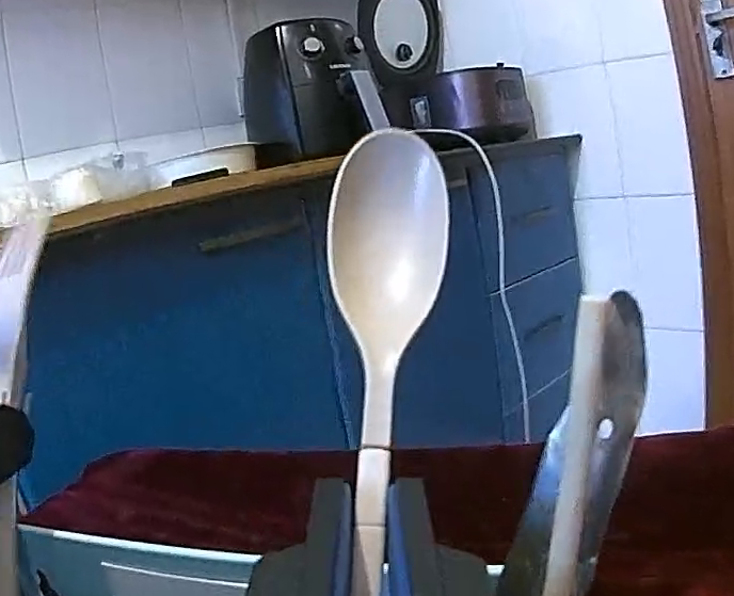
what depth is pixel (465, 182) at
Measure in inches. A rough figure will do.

approximately 44 in

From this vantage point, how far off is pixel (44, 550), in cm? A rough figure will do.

approximately 17 cm

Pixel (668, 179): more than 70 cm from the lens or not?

yes

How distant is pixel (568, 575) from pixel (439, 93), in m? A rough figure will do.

approximately 1.30 m

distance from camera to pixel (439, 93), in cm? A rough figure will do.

approximately 131 cm

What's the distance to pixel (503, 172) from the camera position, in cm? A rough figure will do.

approximately 121 cm

